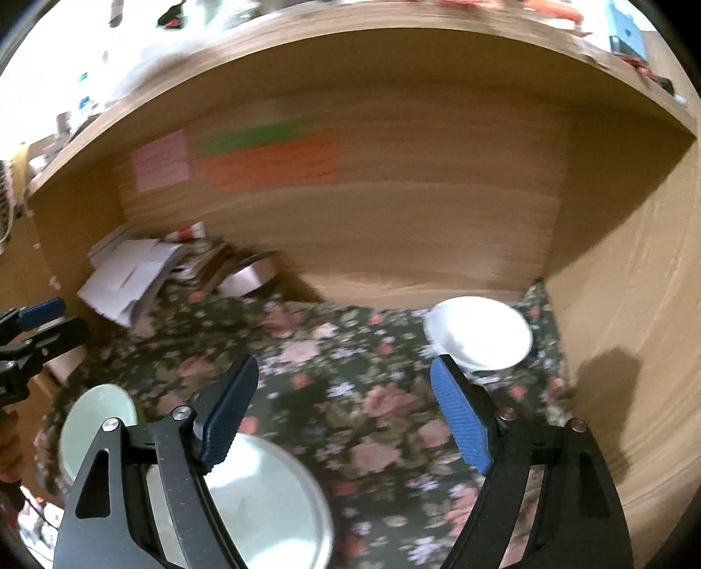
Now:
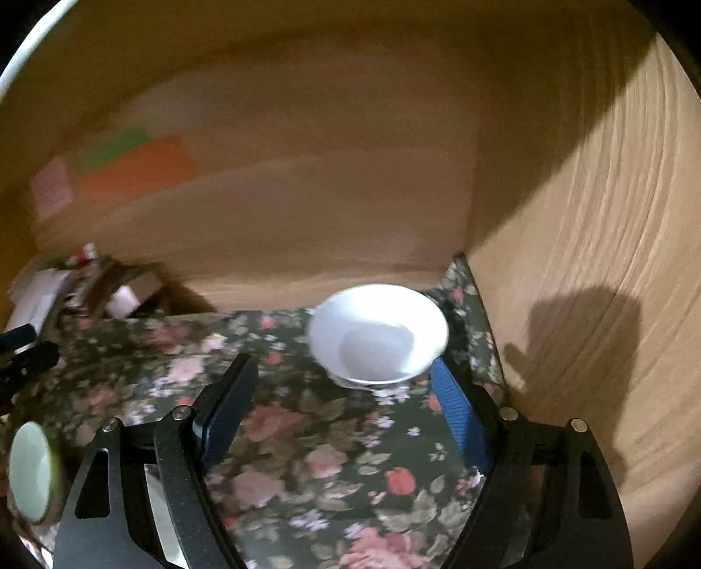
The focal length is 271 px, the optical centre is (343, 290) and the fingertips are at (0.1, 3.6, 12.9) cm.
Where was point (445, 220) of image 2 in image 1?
[531, 251]
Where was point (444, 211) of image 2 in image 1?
[531, 243]
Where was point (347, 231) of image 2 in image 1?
[457, 249]
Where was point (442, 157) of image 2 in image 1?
[536, 200]
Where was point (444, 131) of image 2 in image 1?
[540, 180]
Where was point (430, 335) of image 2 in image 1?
[515, 341]
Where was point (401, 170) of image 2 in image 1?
[505, 206]
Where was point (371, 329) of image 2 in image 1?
[468, 332]
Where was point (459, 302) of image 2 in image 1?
[536, 317]
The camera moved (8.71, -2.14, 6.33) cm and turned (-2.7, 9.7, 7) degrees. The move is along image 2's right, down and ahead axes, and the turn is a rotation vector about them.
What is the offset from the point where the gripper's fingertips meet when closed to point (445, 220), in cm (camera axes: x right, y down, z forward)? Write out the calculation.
In image 1: (531, 251)
Lens distortion: too large to triangulate
Depth by eye ≈ 29.7 cm
Right of the camera ≈ 12.1 cm
Down from the camera ≈ -8.2 cm
Offset = (right, down, depth) - fingertips = (12.1, -8.2, 29.7) - (0.1, 3.6, 12.9) = (12.0, -11.8, 16.8) cm
Would closing now pinch that exact spot? no
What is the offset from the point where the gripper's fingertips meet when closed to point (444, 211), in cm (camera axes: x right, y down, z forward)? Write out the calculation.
In image 1: (531, 243)
Lens distortion: too large to triangulate
Depth by eye ≈ 28.9 cm
Right of the camera ≈ 11.7 cm
Down from the camera ≈ -9.1 cm
Offset = (right, down, depth) - fingertips = (11.7, -9.1, 28.9) - (0.1, 3.6, 12.9) = (11.6, -12.7, 16.0) cm
Would closing now pinch that exact spot? no
